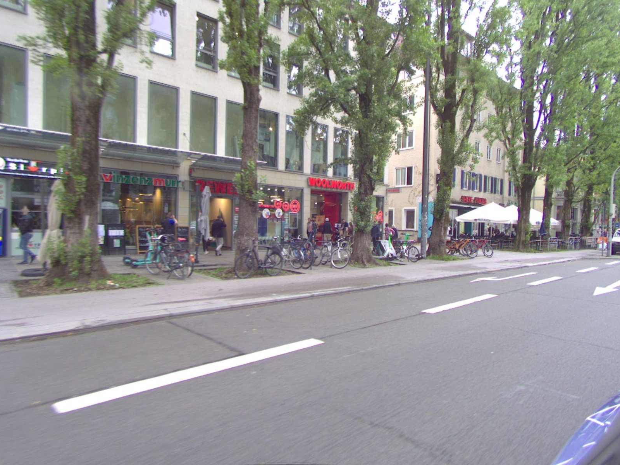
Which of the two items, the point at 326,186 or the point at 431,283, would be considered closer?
the point at 431,283

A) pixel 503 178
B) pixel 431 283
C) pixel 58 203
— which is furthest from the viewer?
pixel 503 178

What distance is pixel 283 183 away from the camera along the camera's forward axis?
837 inches

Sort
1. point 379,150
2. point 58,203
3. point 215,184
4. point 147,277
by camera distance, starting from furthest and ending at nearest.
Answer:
point 215,184 → point 379,150 → point 147,277 → point 58,203

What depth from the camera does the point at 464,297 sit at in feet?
28.9

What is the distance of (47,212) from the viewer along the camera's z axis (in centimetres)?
987

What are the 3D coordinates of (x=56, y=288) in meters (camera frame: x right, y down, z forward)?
(-5.31, 1.13, 7.81)

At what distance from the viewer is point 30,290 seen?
7960mm

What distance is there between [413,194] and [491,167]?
11190mm

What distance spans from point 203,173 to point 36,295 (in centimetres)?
1146

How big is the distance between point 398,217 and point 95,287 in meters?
29.1

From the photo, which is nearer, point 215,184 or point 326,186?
point 215,184

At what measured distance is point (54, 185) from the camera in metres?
9.97

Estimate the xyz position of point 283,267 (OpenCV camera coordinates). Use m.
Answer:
(-0.91, 1.16, 13.11)

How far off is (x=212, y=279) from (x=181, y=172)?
886 centimetres

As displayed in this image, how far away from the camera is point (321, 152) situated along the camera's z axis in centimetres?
2466

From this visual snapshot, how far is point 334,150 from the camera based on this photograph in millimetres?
25586

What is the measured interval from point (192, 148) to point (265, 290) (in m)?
12.6

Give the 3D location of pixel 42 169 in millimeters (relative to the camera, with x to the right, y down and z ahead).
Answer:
(-9762, -2190, 13508)

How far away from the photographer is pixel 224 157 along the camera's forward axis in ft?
62.1

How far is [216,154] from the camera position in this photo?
18.5m

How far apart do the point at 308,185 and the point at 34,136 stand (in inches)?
528

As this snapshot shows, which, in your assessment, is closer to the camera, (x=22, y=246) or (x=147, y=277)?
(x=147, y=277)
